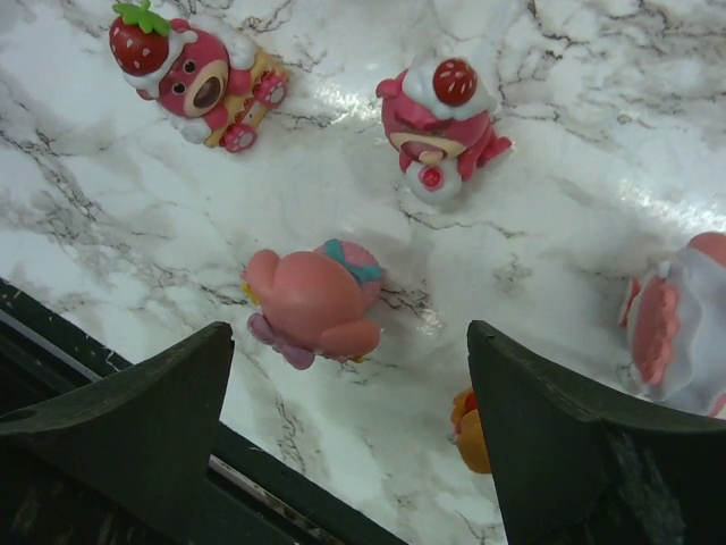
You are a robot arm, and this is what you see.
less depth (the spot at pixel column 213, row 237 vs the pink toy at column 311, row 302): pink toy at column 311, row 302
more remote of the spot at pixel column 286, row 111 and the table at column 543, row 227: spot at pixel column 286, row 111
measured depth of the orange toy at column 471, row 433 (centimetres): 16.1
